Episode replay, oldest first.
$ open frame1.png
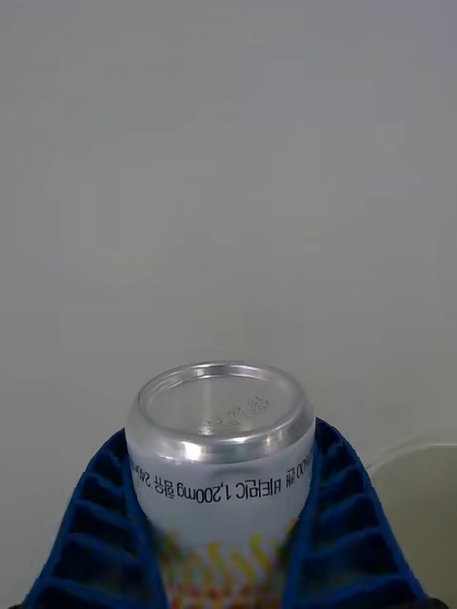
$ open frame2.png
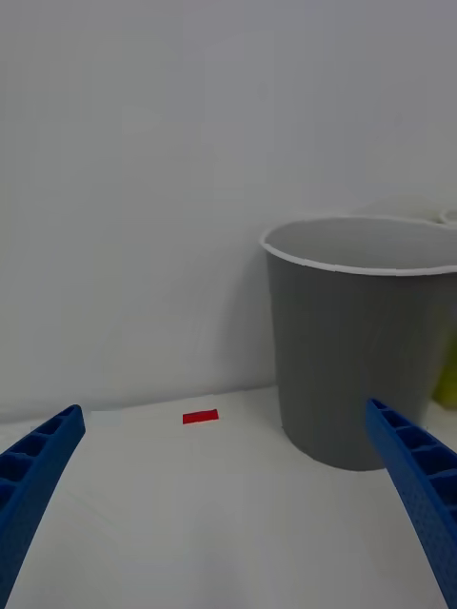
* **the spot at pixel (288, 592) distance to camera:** 11.3 in
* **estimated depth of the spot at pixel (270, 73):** 14.8 in
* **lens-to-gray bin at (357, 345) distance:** 12.5 in
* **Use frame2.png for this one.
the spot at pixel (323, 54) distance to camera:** 15.0 in
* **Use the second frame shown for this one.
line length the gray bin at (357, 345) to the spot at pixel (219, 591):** 8.9 in
